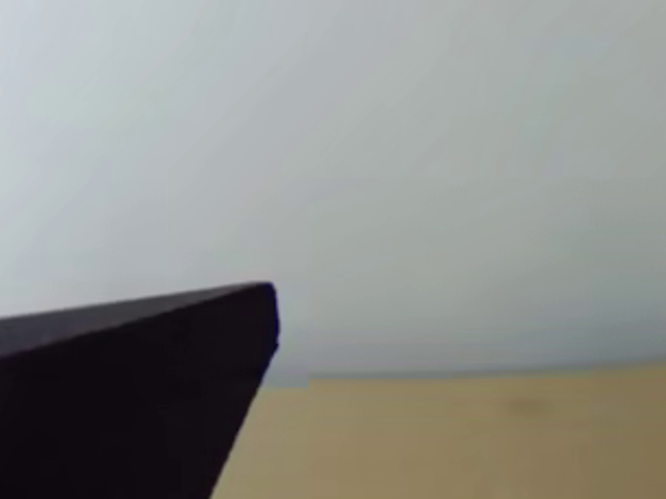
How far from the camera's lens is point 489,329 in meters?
0.640

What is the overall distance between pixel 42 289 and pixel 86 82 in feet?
0.790

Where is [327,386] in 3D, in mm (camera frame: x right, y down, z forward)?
(-8, 120, 657)

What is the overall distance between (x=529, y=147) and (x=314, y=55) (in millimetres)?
177

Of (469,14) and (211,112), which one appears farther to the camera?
(211,112)

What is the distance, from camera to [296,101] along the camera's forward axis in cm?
57.5

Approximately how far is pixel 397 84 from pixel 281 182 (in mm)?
130

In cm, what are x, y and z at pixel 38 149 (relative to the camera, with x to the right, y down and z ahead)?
(-27.4, -7.9, 65.4)

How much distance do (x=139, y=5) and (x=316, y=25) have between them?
0.148m

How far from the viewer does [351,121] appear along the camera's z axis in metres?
0.573

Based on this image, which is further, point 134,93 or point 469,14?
point 134,93

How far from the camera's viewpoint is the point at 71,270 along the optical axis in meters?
0.714

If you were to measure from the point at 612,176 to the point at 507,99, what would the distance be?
10.3 centimetres

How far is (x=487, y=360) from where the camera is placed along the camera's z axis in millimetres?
655

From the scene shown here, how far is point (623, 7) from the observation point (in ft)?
1.585

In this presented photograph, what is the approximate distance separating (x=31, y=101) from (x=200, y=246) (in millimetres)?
199

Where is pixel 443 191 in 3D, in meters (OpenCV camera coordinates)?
(0.086, -0.045, 0.585)

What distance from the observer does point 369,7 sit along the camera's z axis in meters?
0.525

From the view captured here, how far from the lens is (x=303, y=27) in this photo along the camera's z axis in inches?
21.40

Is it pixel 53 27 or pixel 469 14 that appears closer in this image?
pixel 469 14

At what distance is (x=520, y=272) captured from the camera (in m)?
0.606
